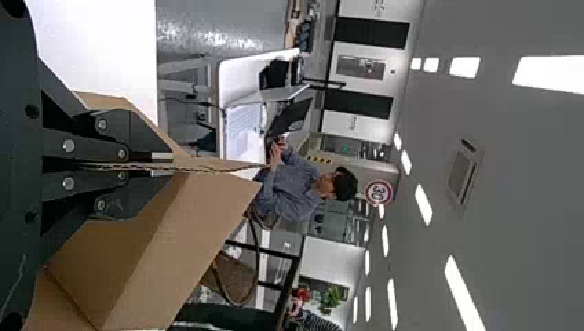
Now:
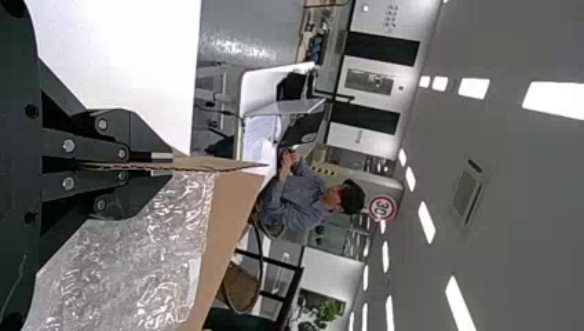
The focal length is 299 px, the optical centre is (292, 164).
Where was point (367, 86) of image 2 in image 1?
[358, 71]
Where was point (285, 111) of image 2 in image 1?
[270, 99]
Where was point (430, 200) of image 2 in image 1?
[425, 182]
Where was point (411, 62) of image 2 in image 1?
[401, 45]
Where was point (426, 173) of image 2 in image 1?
[421, 155]
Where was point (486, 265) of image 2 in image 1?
[483, 243]
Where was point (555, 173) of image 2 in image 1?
[547, 147]
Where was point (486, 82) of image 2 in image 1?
[477, 60]
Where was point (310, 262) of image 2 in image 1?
[311, 250]
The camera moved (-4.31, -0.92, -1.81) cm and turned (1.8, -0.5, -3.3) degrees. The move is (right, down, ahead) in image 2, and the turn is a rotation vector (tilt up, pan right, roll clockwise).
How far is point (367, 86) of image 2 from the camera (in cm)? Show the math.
In image 1: (358, 71)
Lens distortion: small
With the camera's turn undone = (358, 71) rotated by (-1.8, 0.5, 3.3) degrees = (365, 85)
Shift in x = 365 - 367 = -2 px, too small to triangulate
Depth by eye ≈ 936.6 cm
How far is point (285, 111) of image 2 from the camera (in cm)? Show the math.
In image 1: (270, 99)
Lens distortion: small
With the camera's turn undone = (270, 99) rotated by (-1.8, 0.5, 3.3) degrees = (276, 108)
Shift in x = 276 - 285 = -9 px, too small to triangulate
Depth by eye ≈ 107.9 cm
